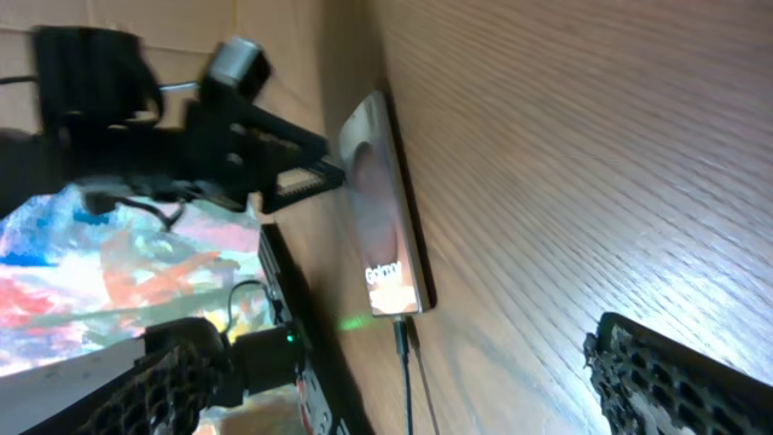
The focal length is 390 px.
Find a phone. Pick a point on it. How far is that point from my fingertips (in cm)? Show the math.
Where the fingertips would meet: at (382, 359), depth ≈ 9.5 cm
Phone: at (393, 276), depth ≈ 27.5 cm
Ahead = object depth − fingertip depth = 27.5 − 9.5 = 18.0 cm
Right of the fingertips ≈ 0.7 cm
Down from the fingertips ≈ 0.7 cm
Distance = √(ahead² + right² + down²) = √(18.0² + 0.7² + 0.7²) = 18.0 cm
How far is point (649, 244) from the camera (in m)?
0.141
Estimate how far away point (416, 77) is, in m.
0.254
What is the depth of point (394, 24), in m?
0.270
